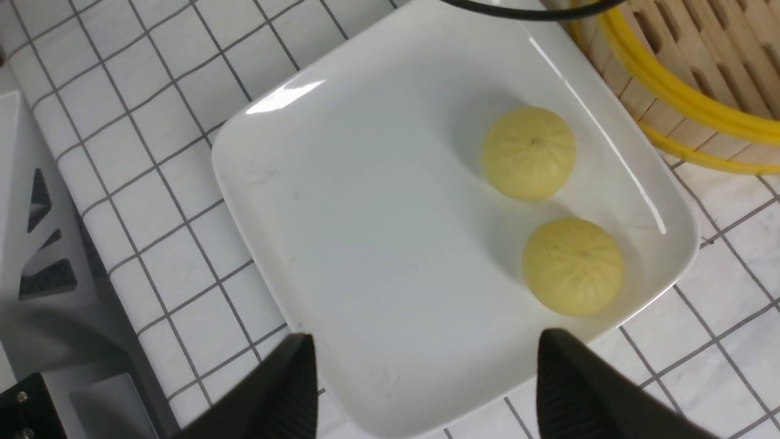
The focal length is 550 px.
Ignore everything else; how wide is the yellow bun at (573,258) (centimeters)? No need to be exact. 5 centimeters
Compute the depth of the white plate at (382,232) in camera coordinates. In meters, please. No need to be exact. 0.36 meters
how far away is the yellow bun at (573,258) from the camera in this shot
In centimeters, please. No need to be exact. 30 centimeters
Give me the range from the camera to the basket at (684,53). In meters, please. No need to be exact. 0.33 meters
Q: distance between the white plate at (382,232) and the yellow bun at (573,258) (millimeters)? 123 millimeters
